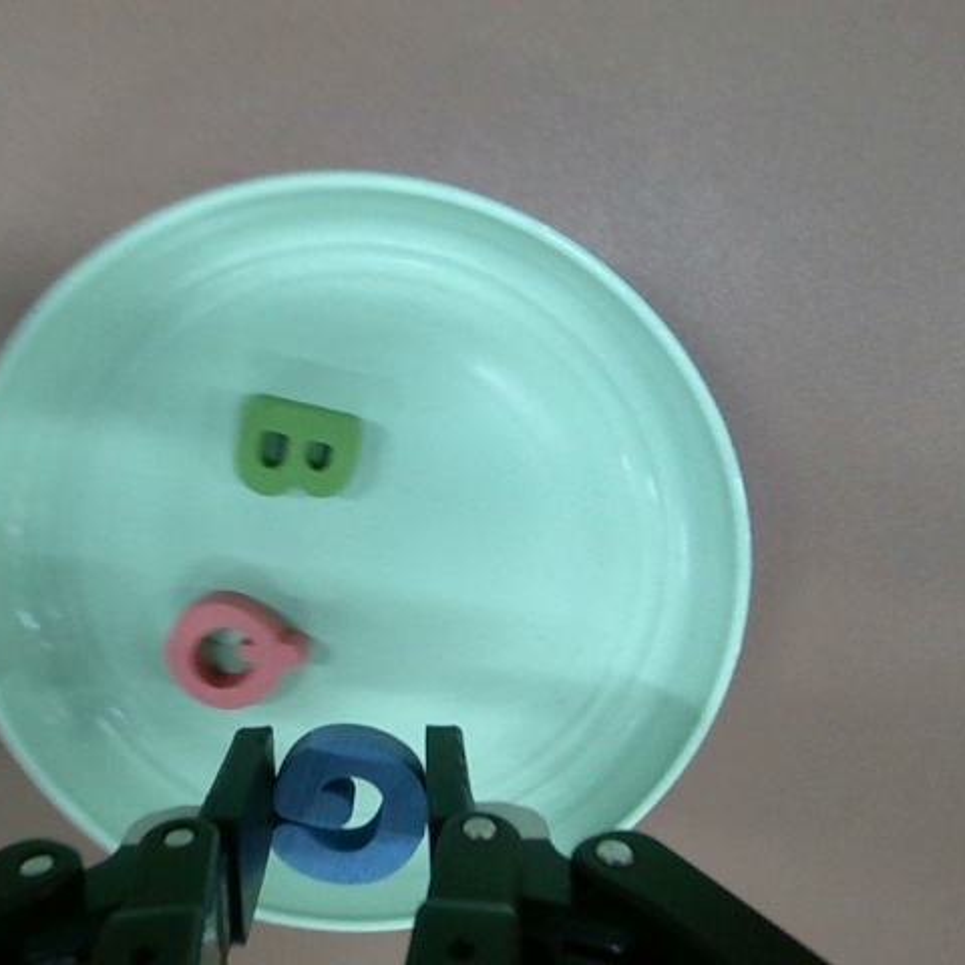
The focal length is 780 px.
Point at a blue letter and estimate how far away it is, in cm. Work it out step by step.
Pixel: (348, 809)
Edges: (350, 724), (350, 883)
Span in the image = 883 - 724 = 159 px
Physical span ~ 3.0 cm
Depth = focal length * physical span / span in the image = 780 * 3.0 / 159 = 14.7 cm
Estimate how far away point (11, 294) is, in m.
0.202
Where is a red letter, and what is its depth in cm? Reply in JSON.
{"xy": [232, 648], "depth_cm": 21.7}
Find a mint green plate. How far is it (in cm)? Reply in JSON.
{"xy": [596, 425], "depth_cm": 20.0}
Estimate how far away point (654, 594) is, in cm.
20.5
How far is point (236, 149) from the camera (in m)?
0.192
